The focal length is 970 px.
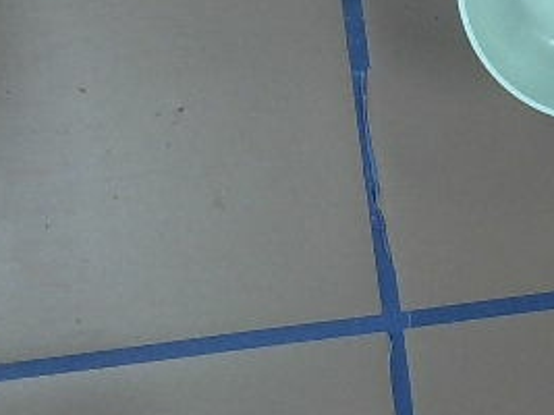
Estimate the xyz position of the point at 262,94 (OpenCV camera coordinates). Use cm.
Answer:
(-0.8, -5.8, 49.3)

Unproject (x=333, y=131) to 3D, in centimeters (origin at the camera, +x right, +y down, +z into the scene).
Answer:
(2.9, -3.9, 49.6)

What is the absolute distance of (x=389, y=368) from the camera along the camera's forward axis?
537mm

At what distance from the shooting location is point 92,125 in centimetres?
50.6

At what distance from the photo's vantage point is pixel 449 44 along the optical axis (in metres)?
0.477

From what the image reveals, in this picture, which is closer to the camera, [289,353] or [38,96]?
[38,96]

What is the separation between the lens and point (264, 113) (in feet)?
1.628

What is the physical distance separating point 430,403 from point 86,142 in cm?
23.4

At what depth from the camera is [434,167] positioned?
49.8cm

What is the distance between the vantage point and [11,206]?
523 millimetres

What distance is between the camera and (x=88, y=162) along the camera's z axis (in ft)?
1.681

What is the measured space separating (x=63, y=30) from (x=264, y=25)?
0.330 ft

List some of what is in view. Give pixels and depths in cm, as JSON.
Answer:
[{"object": "bench", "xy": [121, 142], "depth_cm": 50.7}]

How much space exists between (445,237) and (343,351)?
85mm

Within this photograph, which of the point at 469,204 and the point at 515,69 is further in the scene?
the point at 469,204

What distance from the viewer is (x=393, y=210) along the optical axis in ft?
1.665

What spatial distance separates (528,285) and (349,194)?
109mm

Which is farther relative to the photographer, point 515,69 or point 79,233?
point 79,233
